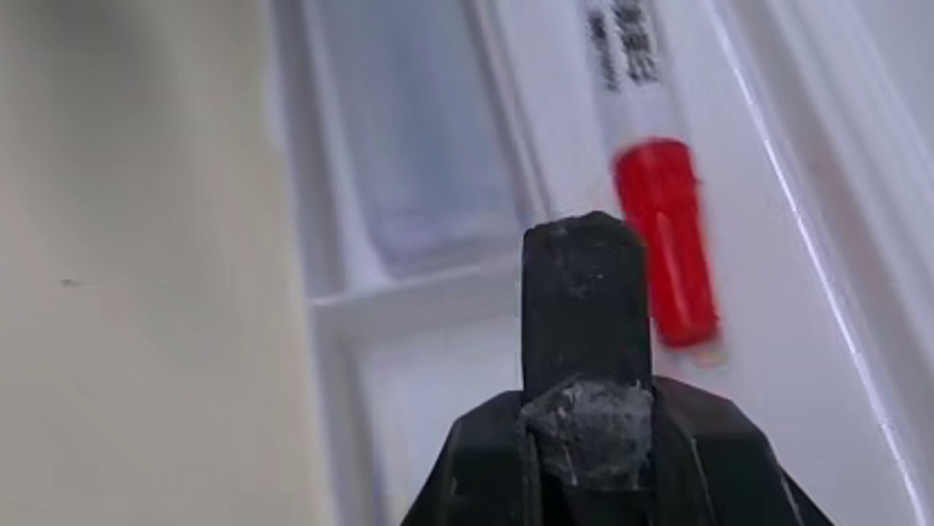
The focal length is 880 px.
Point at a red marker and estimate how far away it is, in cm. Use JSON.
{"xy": [655, 178], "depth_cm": 14.2}
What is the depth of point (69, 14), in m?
0.173
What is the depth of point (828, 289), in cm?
14.3
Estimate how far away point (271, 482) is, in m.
0.135
